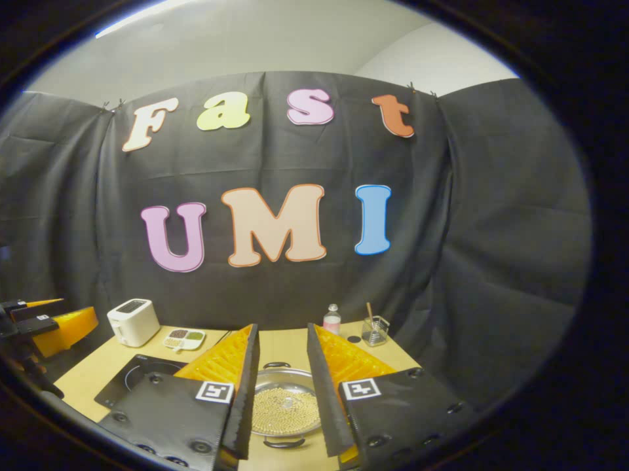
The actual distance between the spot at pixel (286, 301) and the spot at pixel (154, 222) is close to 643 mm.
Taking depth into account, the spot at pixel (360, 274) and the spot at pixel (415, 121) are 926 mm apart.
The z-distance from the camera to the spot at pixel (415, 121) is 853 mm.
